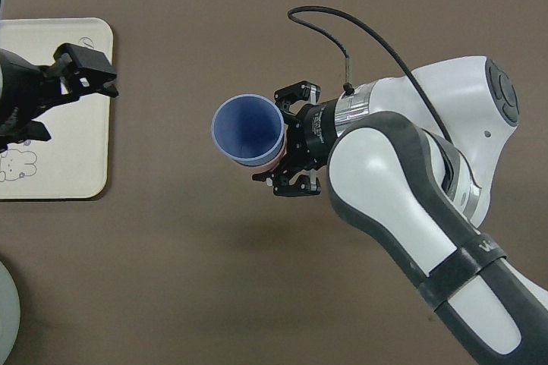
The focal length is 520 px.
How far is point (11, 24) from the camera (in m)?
0.89
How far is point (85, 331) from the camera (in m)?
0.82
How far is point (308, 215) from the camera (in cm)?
85.1
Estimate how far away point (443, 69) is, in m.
0.49
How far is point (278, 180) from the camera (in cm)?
67.0
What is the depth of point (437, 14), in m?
0.89
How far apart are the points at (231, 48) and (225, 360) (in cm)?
51.5
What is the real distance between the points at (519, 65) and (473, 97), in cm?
47.6
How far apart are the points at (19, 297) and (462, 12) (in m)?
0.86
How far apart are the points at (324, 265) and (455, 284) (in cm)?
48.8
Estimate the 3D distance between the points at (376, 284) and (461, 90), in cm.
44.6
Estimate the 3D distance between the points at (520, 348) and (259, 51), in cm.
68.6
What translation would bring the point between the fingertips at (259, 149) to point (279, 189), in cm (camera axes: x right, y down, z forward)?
3.3, 5.5, -5.2
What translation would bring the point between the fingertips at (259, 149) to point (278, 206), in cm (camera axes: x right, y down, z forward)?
1.2, 8.4, 14.0
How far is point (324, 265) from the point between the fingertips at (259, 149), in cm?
23.9
